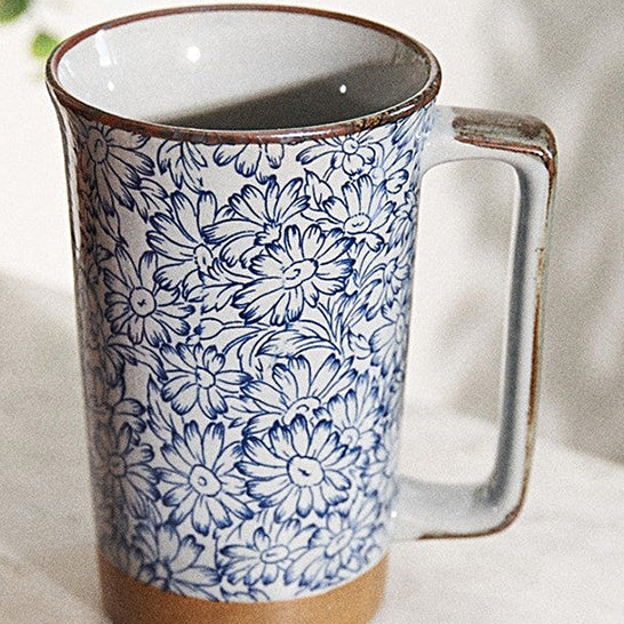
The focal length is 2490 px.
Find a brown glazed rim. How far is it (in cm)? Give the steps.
Pixel: (260, 130)
Edge pixels: (45, 78), (437, 81)
Span in pixels = √((437 - 45)² + (81 - 78)²) = 392 px
Real span ≈ 8.3 cm
Depth = focal length × real span / span in pixels = 2490 × 8.3 / 392 = 52.7 cm
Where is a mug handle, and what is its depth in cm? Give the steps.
Pixel: (519, 326)
Edge pixels: (476, 535), (513, 113)
Span in pixels = √((513 - 476)² + (535 - 113)²) = 424 px
Real span ≈ 9.9 cm
Depth = focal length × real span / span in pixels = 2490 × 9.9 / 424 = 58.1 cm
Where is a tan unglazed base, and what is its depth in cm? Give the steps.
Pixel: (241, 621)
Edge pixels: (108, 617), (370, 617)
Span in pixels = 370 - 108 = 262 px
Real span ≈ 6.2 cm
Depth = focal length × real span / span in pixels = 2490 × 6.2 / 262 = 58.9 cm
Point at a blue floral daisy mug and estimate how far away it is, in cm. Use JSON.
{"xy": [268, 316], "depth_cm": 53.8}
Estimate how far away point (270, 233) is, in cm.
53.0
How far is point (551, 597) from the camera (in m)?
0.612
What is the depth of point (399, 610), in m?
0.608
